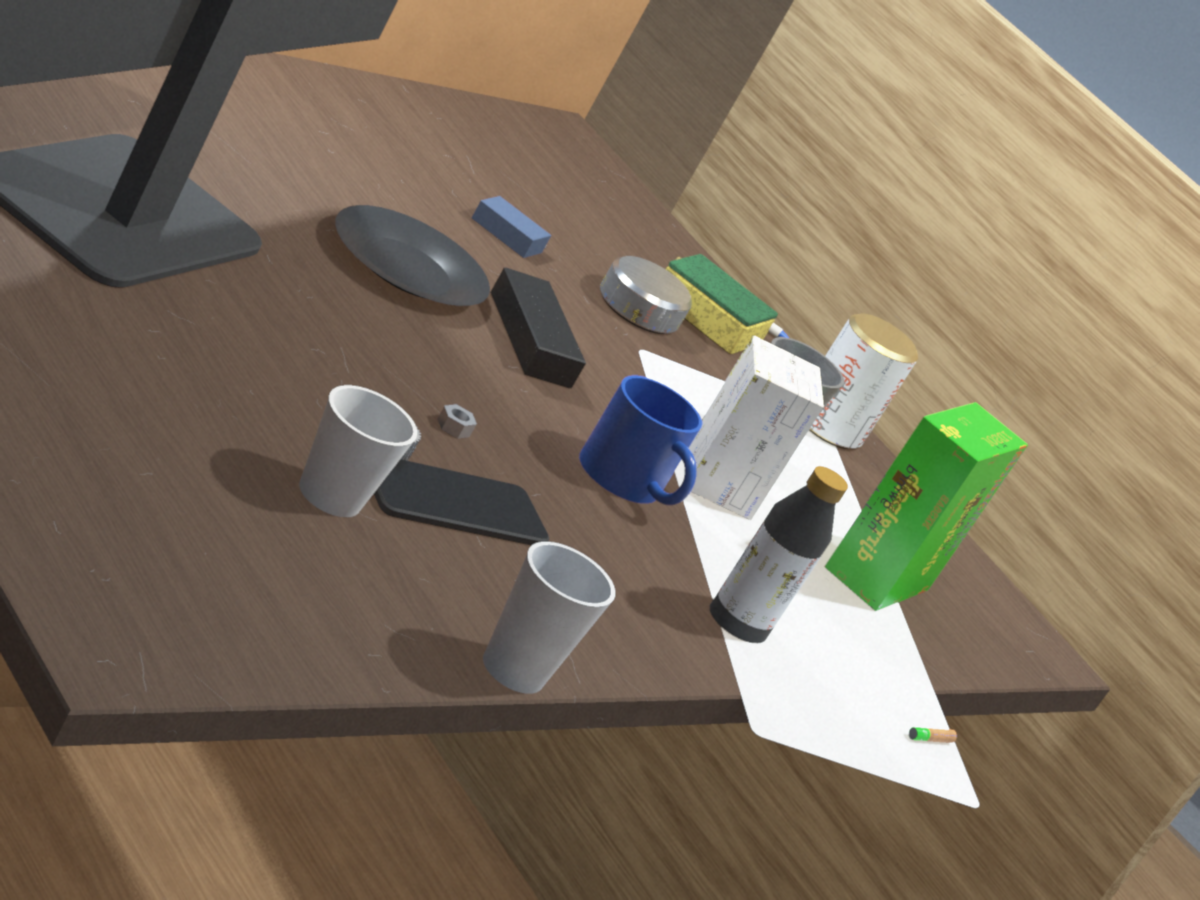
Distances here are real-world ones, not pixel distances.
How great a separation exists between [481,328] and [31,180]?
1.362ft

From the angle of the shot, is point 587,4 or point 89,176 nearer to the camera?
point 89,176

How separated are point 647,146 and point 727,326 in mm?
3132

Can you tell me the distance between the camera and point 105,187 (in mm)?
2028

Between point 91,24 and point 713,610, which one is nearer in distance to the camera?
point 91,24

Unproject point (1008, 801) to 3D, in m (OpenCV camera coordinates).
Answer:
(0.419, 0.361, 2.565)

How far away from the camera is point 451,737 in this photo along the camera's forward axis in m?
3.206

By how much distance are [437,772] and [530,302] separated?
3.730 feet

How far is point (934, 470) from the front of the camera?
205.2 cm

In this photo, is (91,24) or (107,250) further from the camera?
(107,250)

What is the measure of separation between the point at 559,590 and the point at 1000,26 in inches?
44.20

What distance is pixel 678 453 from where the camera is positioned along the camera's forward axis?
2.020 metres

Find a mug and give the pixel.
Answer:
[643,442]

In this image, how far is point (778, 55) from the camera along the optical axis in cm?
285.3

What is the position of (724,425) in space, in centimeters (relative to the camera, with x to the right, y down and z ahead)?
(10.4, -2.0, 208.4)

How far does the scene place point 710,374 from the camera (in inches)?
92.02

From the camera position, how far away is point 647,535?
6.607 ft

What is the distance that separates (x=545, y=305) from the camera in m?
2.206
